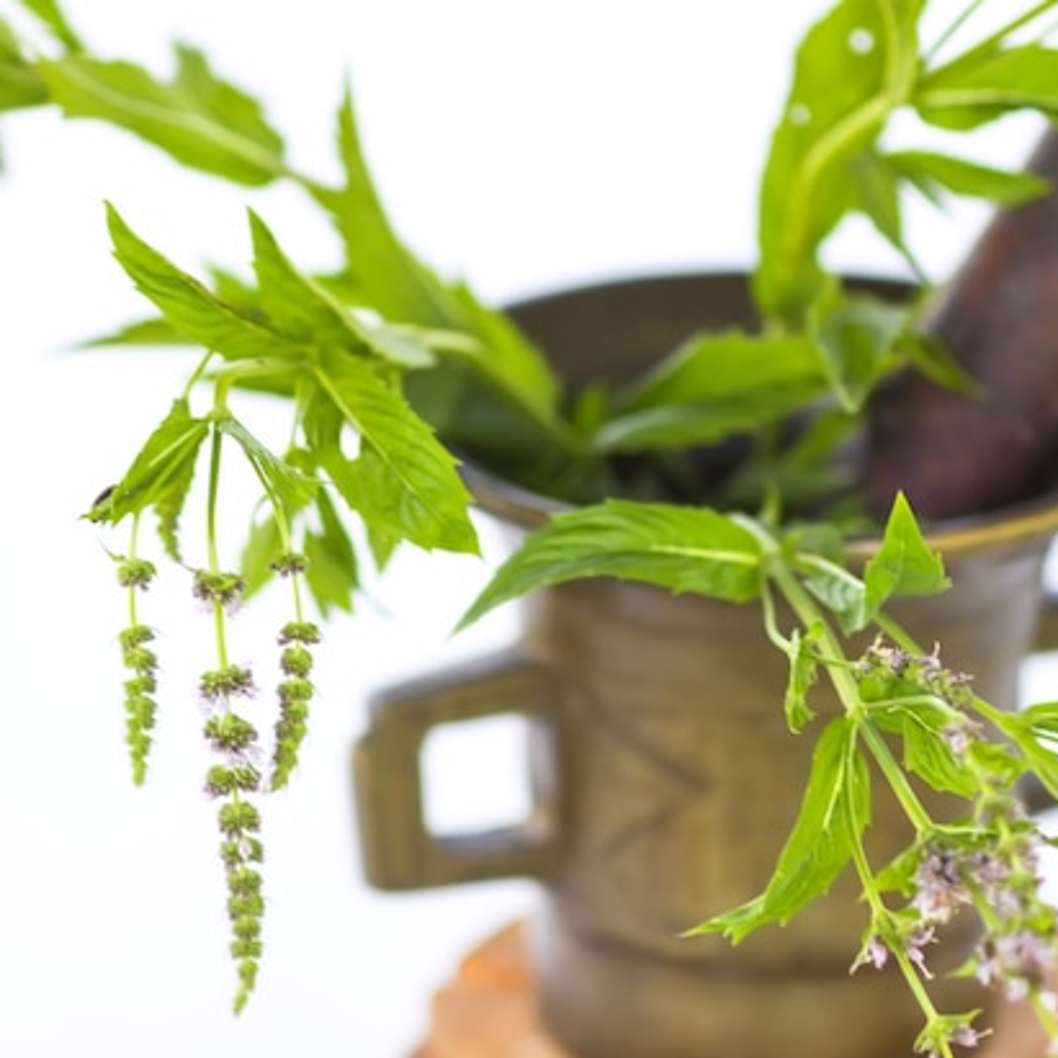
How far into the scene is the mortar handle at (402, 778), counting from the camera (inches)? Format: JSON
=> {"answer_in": 25}
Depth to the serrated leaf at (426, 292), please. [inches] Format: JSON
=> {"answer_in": 24}
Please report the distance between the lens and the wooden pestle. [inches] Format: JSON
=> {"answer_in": 24}
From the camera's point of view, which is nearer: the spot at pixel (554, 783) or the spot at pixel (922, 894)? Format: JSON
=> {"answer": "spot at pixel (922, 894)"}
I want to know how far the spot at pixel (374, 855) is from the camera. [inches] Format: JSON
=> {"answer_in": 25}
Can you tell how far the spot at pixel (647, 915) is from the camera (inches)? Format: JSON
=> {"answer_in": 25}
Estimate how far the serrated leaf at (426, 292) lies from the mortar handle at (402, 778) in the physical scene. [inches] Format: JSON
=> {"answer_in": 3}
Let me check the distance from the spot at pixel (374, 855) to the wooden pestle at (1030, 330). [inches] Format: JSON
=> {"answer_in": 6}
